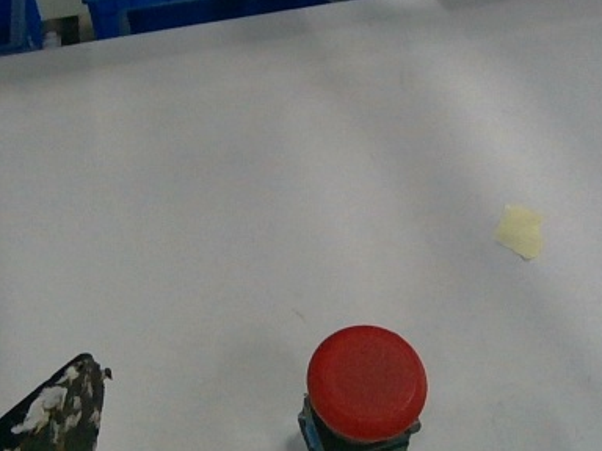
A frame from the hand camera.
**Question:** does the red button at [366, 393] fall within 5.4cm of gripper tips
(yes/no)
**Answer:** No

